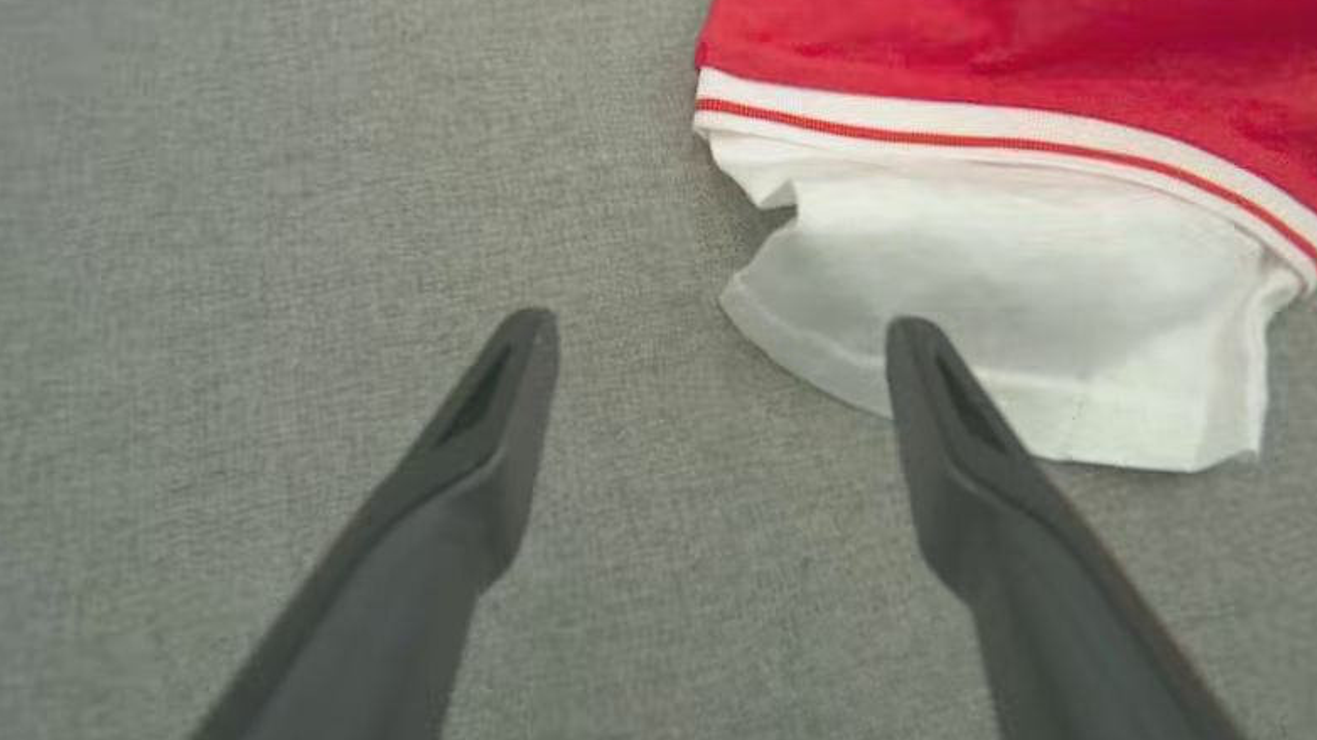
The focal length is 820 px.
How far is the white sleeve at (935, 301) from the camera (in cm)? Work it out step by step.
Real span ≈ 12.2 cm
Opposite edges: (729, 280), (1268, 337)
Apparent span = √((1268 - 729)² + (337 - 280)²) = 542 px
Depth = focal length × real span / apparent span = 820 × 12.2 / 542 = 18.5 cm
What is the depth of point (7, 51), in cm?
21.3
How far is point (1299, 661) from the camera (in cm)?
17.4
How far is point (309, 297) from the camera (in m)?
0.183
